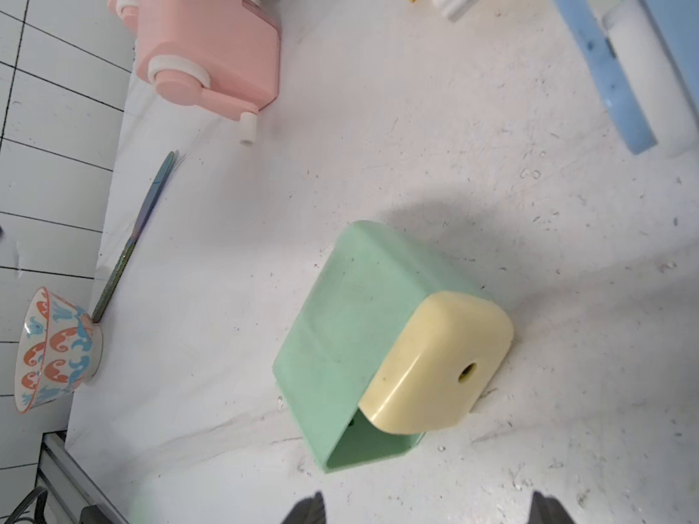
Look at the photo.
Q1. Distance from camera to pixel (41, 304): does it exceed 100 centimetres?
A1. no

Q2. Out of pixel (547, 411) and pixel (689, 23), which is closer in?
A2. pixel (689, 23)

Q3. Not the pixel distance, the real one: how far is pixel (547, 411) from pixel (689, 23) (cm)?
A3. ~12.3 centimetres

